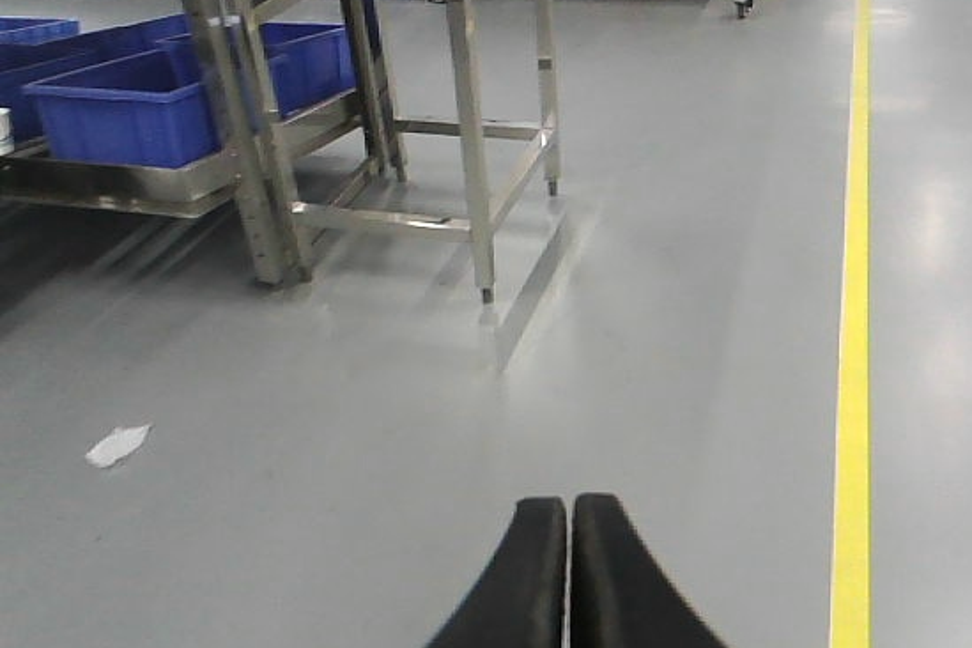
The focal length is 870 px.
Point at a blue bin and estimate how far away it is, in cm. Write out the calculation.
Pixel: (124, 112)
Edges: (48, 139), (206, 98)
Apparent size = sqrt((206 - 48)^2 + (139 - 98)^2) = 163 px
True size: about 34.7 cm
Distance from the camera = focal length * true size / apparent size = 870 * 34.7 / 163 = 185.2 cm
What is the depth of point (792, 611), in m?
1.303
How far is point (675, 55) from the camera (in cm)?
344.1
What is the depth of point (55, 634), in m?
1.315
